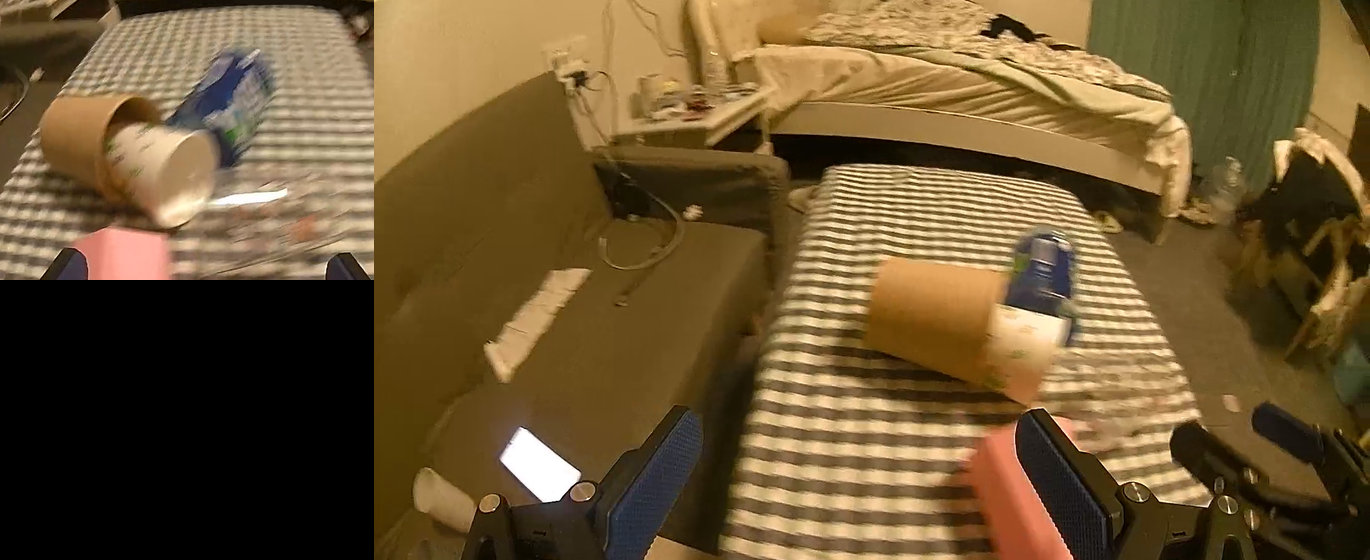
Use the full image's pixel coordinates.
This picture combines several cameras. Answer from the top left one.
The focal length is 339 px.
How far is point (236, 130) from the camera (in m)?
0.261
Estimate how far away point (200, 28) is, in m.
0.494
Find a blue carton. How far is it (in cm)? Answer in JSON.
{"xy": [236, 101], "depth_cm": 26.7}
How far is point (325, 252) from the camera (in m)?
0.232
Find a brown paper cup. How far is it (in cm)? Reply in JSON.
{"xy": [88, 139], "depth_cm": 23.6}
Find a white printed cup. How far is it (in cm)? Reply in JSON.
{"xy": [170, 172], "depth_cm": 23.0}
